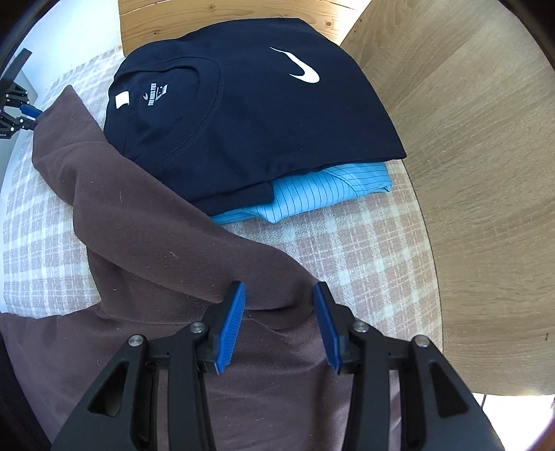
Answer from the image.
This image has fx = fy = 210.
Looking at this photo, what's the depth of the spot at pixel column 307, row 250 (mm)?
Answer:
Roughly 187 mm.
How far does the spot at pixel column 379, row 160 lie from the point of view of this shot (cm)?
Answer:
Roughly 17.2 cm from the viewpoint.
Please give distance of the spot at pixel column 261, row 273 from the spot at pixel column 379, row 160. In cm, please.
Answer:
Just about 14.4 cm.
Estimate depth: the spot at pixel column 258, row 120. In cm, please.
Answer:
The depth is 15.4 cm.
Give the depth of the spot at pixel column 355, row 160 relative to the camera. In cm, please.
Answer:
16.3 cm from the camera.
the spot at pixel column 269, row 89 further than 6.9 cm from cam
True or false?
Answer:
true
